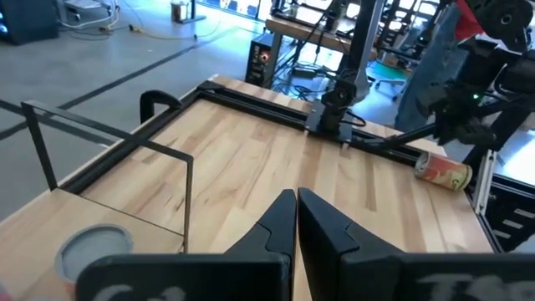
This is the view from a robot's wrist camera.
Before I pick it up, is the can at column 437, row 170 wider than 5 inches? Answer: Nope
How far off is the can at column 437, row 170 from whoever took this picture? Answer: 24.7 inches
